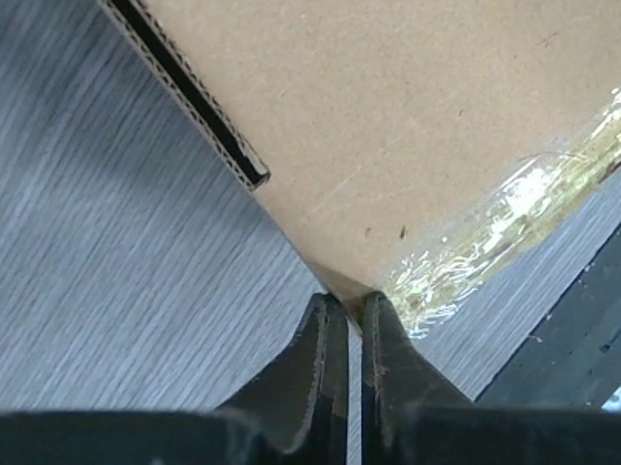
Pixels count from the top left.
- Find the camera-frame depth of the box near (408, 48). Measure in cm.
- 10.7 cm
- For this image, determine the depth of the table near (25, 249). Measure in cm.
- 17.0 cm
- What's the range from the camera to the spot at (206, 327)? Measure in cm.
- 20.7 cm
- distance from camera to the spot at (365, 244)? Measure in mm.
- 128 mm
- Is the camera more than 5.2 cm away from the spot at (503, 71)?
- Yep
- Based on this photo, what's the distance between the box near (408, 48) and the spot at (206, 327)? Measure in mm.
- 130 mm
